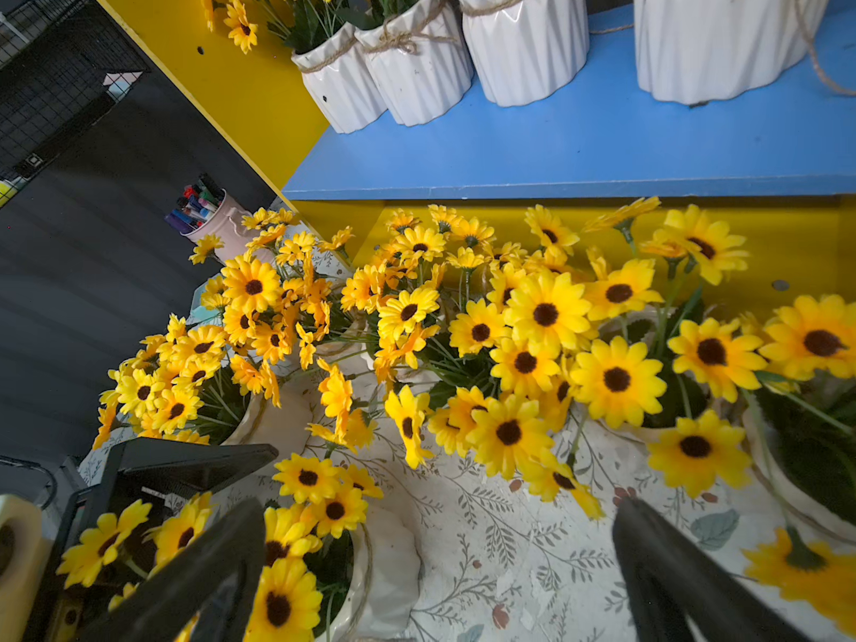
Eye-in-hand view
1. If this photo were cut into a left photo and a right photo, which one, left or right, would the sunflower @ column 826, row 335 mostly fit into?
(A) right
(B) left
A
2. If the sunflower were nudged away from the picture's centre line, which way would it travel, right or left?
(A) right
(B) left
A
